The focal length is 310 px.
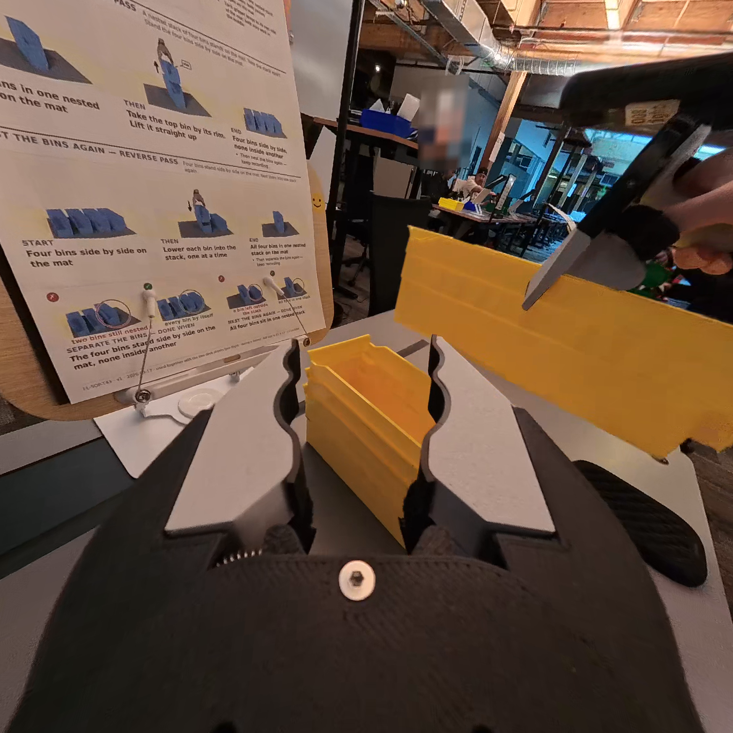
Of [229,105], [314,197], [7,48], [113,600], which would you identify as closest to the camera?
[113,600]

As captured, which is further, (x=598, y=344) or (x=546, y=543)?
(x=598, y=344)

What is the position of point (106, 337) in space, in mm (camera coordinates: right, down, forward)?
(-217, -24, 257)

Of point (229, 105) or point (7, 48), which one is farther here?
point (229, 105)

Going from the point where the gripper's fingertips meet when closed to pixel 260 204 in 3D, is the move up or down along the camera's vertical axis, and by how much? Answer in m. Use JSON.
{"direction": "up", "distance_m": 0.165}

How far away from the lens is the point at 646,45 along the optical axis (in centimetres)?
392.2

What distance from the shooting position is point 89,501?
12.63 inches

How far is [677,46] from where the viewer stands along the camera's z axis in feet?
12.401

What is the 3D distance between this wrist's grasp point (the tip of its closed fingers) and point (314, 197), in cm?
33.0

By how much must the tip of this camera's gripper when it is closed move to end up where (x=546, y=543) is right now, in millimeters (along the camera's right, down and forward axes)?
(35, 48, -94)

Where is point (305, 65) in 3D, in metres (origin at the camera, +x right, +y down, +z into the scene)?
(-0.828, -4.090, 4.183)

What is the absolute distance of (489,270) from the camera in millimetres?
277

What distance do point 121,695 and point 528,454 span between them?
0.272 ft

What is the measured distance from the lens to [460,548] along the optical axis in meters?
0.069

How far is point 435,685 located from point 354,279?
311.4 cm

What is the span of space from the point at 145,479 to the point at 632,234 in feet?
0.985

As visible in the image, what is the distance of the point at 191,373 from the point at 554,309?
0.338 m

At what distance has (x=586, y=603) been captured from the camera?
0.051 meters

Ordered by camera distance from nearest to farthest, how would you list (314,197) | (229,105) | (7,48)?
1. (7,48)
2. (229,105)
3. (314,197)

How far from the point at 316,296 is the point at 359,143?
2374mm

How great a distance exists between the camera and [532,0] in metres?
4.301

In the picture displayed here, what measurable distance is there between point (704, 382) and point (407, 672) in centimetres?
27.6

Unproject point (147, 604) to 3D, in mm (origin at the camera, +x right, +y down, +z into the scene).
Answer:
(-36, 39, 51)

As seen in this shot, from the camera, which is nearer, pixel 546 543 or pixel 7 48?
pixel 546 543

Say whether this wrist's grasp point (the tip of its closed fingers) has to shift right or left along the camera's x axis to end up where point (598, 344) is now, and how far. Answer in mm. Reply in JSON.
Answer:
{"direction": "right", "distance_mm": 180}

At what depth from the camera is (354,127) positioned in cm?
211.1

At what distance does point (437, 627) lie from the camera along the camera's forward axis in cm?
4.5
